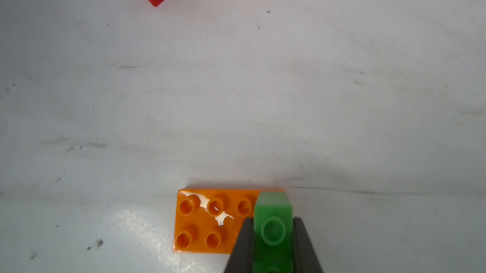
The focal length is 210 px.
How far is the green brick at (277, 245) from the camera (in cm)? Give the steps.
True size ≈ 1.5 cm
Edges: (254, 245), (292, 245)
Size in the image = 292 - 254 = 38 px
Distance = focal length * true size / size in the image = 210 * 1.5 / 38 = 8.3 cm
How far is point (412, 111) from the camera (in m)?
0.139
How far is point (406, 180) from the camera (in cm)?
13.0
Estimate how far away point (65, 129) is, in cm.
13.7
